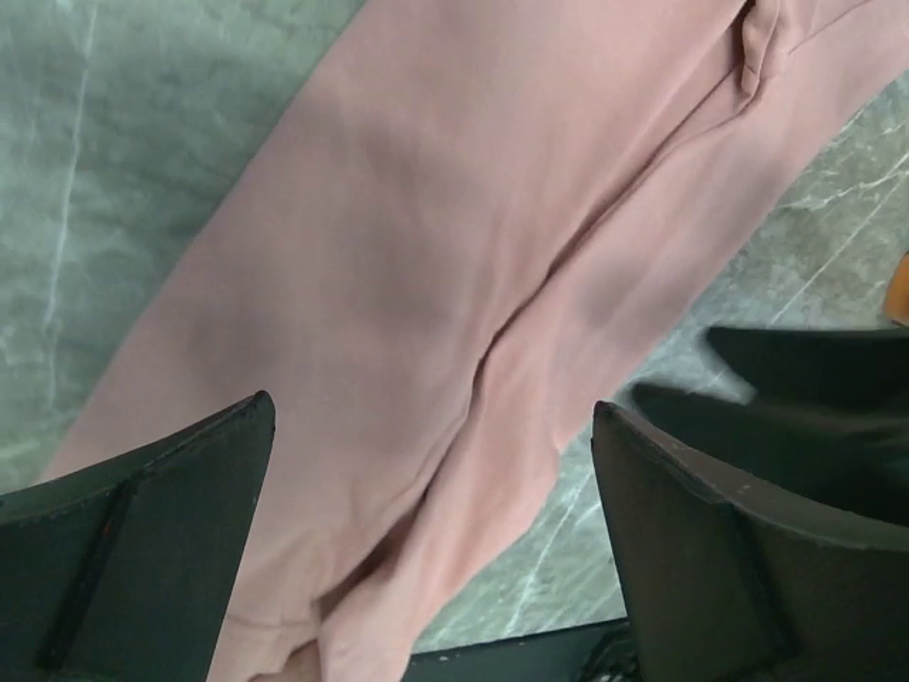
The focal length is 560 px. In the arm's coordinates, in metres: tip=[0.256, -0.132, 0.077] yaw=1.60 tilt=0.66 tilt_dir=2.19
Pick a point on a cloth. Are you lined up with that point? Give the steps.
Cloth: at (428, 284)
Spot straight below the gripper: (334, 312)
Offset right in the image ~ 0.038 m
Offset up in the image ~ 0.003 m
Image right, in the arm's axes = (cos(yaw), sin(yaw)) = (cos(1.60), sin(1.60)) = (-0.029, 1.000)
Image up, in the arm's axes = (-sin(yaw), cos(yaw)) = (-1.000, -0.029)
Move = offset right * image right + offset up * image up = 0.038 * (-0.029, 1.000) + 0.003 * (-1.000, -0.029) = (-0.004, 0.038) m
Goal = tip + move = (0.256, -0.132) + (-0.004, 0.038) = (0.252, -0.094) m
Distance to move = sqrt((-0.004)**2 + 0.038**2) = 0.038 m
Lined up (within 0.02 m)? 0.038 >= 0.02, so no
